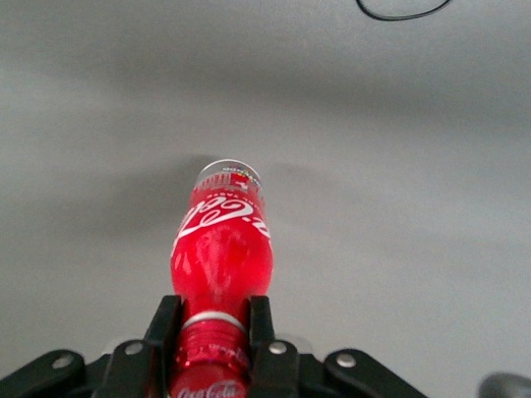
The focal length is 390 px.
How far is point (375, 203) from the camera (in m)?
0.374
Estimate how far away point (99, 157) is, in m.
0.358
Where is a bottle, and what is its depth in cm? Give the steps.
Pixel: (222, 254)
Opposite edges: (174, 289), (266, 289)
Apparent size = 266 - 174 = 92 px
True size ≈ 3.9 cm
Distance = focal length × true size / apparent size = 390 × 3.9 / 92 = 16.5 cm
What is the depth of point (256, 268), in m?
0.165
